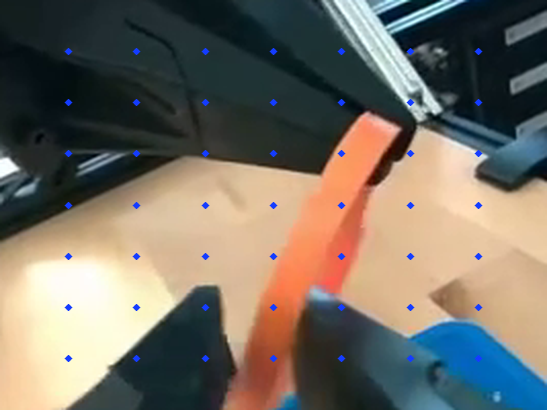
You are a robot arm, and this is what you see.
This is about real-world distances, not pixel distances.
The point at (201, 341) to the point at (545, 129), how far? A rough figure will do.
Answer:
I get 32 centimeters.
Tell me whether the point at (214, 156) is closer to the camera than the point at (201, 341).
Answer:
no
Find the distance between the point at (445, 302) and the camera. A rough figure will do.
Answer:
It's roughly 28 centimeters from the lens.
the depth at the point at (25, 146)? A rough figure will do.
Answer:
Somewhere near 13 centimeters.
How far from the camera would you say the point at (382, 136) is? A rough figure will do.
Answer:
About 10 centimeters.
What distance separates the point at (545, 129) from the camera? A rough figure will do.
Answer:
It's 36 centimeters away.
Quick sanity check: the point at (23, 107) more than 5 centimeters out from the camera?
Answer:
yes
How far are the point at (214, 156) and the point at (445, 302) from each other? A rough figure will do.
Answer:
Roughly 18 centimeters in a straight line.
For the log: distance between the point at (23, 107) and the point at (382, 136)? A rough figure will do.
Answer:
About 7 centimeters apart.
